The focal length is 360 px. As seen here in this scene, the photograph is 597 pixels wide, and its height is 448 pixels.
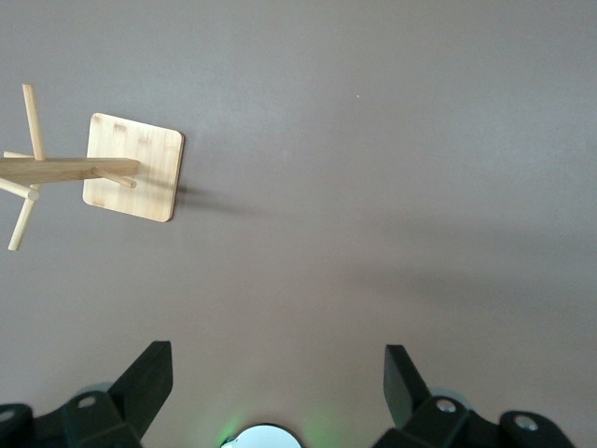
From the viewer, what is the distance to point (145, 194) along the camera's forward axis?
0.633 metres

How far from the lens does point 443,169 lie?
1.983ft

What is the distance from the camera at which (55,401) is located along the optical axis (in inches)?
28.75

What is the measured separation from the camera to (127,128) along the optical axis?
0.614m

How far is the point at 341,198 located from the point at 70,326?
0.578m

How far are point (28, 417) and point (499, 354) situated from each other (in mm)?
732

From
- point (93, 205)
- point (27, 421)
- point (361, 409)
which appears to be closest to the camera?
point (27, 421)

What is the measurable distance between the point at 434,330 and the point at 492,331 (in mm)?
105

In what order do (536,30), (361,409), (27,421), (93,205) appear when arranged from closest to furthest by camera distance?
(27,421)
(536,30)
(93,205)
(361,409)

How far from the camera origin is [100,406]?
0.337 ft

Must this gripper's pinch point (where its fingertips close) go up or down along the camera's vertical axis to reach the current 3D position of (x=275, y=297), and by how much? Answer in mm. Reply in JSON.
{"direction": "down", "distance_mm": 64}

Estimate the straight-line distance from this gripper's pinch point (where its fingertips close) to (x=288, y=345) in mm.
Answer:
539

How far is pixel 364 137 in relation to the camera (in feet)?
1.977

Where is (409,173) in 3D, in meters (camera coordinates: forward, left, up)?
(0.609, -0.183, 0.092)

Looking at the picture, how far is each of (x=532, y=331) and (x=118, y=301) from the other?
2.510 feet

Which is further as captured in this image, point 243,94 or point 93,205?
point 93,205

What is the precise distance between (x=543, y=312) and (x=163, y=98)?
2.497ft

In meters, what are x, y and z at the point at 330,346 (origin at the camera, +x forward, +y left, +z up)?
(0.674, -0.055, -0.221)

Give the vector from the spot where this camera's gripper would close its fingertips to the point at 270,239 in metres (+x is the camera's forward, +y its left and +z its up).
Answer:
(0.479, 0.045, 0.042)

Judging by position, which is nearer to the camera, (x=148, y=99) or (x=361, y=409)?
(x=148, y=99)

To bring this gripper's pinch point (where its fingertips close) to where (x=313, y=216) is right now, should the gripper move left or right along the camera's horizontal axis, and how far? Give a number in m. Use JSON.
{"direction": "right", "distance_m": 0.032}

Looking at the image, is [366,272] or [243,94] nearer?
[243,94]

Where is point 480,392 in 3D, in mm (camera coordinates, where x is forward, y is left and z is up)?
(673, -337, -309)

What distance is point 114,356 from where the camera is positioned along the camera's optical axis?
0.703m

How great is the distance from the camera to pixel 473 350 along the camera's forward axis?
0.659 m

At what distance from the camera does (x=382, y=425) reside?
696mm

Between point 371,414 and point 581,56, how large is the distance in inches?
27.95
